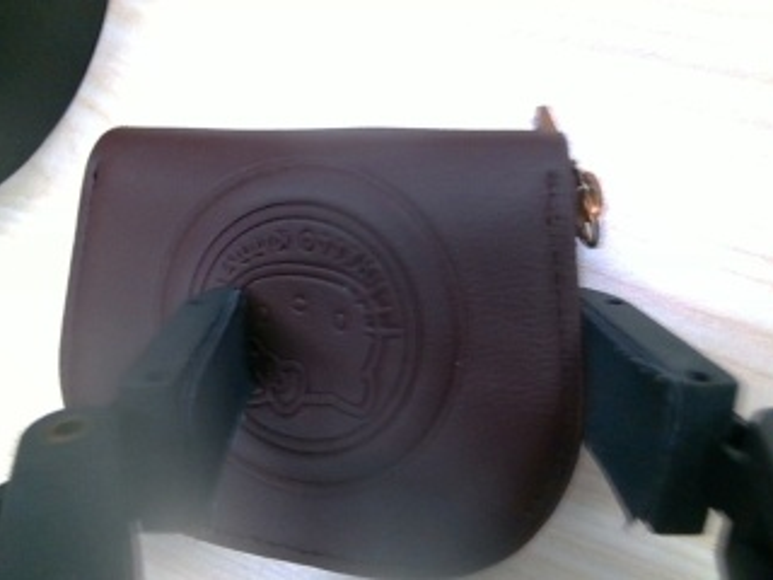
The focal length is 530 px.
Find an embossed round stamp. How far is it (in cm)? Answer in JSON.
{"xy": [307, 235], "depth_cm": 9.7}
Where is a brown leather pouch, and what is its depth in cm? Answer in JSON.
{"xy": [385, 235], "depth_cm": 9.4}
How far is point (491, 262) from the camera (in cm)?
9.1
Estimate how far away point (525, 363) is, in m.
0.09
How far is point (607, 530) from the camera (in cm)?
11.7
